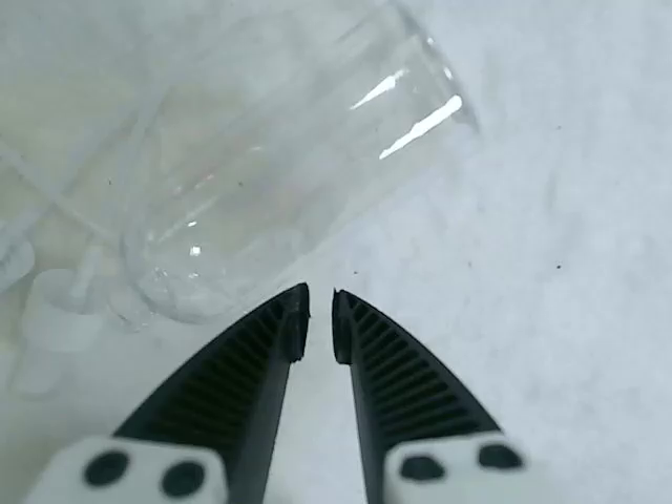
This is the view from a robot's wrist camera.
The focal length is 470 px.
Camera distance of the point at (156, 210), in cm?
15

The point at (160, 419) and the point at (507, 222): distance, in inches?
4

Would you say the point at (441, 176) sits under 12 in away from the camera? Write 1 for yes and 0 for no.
1

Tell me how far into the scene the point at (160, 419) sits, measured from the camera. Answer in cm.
8

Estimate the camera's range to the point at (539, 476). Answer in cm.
7

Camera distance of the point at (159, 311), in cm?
16

